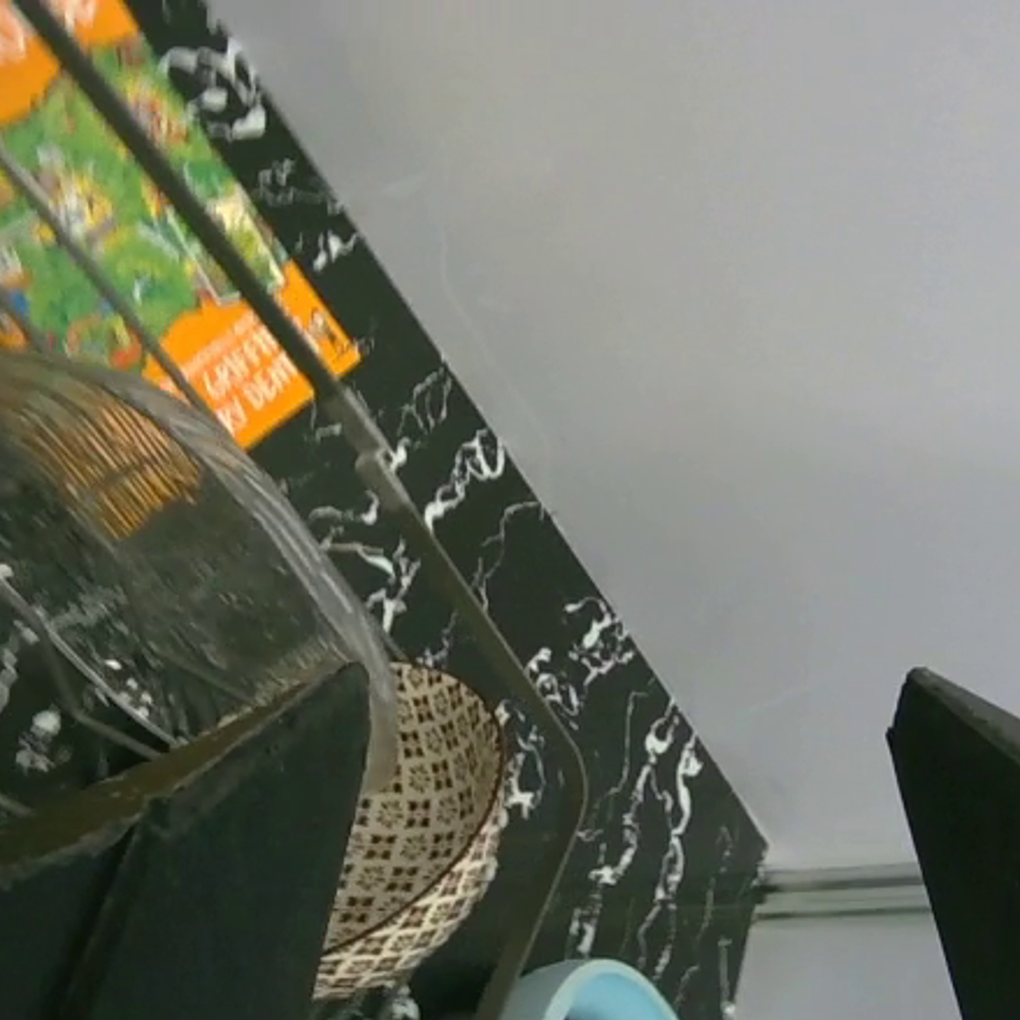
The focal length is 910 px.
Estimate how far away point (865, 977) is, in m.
0.627
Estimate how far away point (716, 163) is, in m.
0.401
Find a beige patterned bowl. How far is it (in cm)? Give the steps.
Location: (426, 837)
Endpoints: (389, 983), (464, 686)
Size in pixels = sqrt((464 - 389)^2 + (983 - 686)^2) = 306 px
Physical size ≈ 8.7 cm
Distance = focal length * physical size / size in pixels = 910 * 8.7 / 306 = 25.9 cm
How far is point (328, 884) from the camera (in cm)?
12.9
